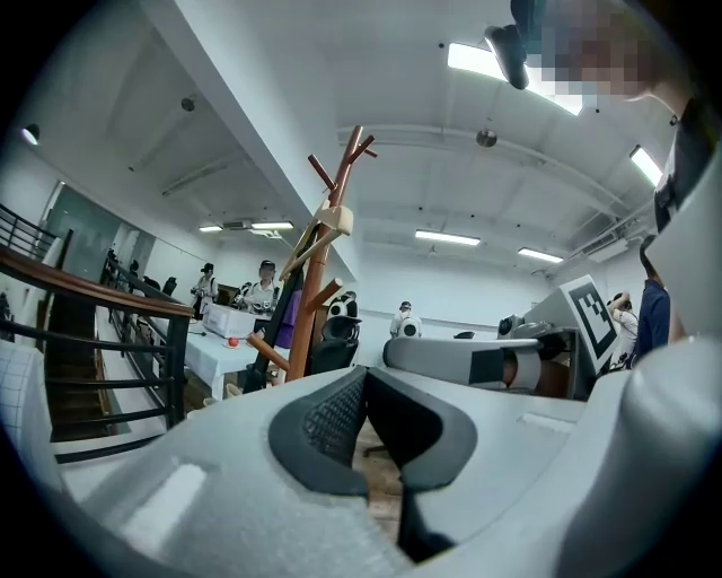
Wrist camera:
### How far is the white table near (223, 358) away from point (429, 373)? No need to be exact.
About 1.2m.

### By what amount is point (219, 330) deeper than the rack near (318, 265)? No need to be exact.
Looks like 0.9m.

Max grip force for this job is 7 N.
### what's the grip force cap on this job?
7 N

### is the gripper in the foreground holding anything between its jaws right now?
No, nothing

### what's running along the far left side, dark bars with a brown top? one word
Railing

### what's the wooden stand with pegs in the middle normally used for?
It's for hanging up coats, hats and bags.

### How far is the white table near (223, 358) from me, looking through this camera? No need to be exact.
I'd say 0.8m.

